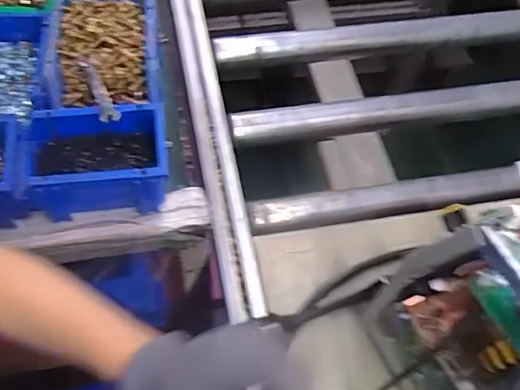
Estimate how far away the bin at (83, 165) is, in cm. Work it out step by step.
Edge pixels: (24, 162), (168, 162)
Physical size ≈ 15.8 cm
Size in pixels = 168 - 24 = 144 px
Focal length ≈ 490 px
Depth = focal length * physical size / size in pixels = 490 * 15.8 / 144 = 53.8 cm
